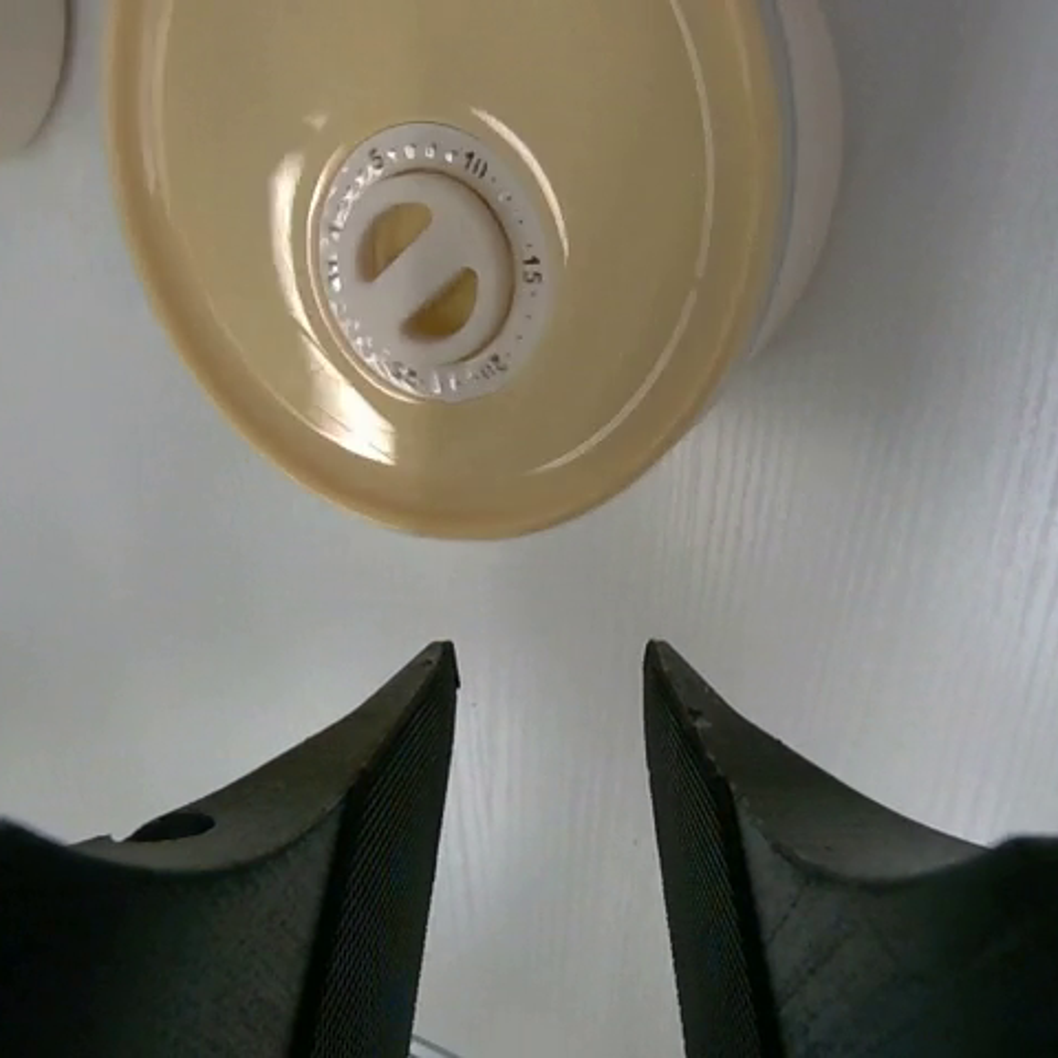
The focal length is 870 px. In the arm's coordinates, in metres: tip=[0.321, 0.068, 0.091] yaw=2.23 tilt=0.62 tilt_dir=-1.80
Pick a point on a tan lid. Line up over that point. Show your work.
Tan lid: pixel (274, 126)
Going straight down, the gripper lands at: (676, 506)
Gap right in the image ~ -0.050 m
Gap up in the image ~ 0.083 m
Image right, in the arm's axes = (cos(yaw), sin(yaw)) = (cos(2.23), sin(2.23)) = (-0.612, 0.790)
Image up, in the arm's axes = (-sin(yaw), cos(yaw)) = (-0.790, -0.612)
Move = gap right * image right + gap up * image up = -0.050 * (-0.612, 0.790) + 0.083 * (-0.790, -0.612) = (-0.035, -0.090) m
Goal = tip + move = (0.321, 0.068) + (-0.035, -0.090) = (0.286, -0.022) m
Length of the move = sqrt((-0.035)**2 + (-0.090)**2) = 0.097 m
Lined up already (within 0.02 m)? 0.097 >= 0.02, so no
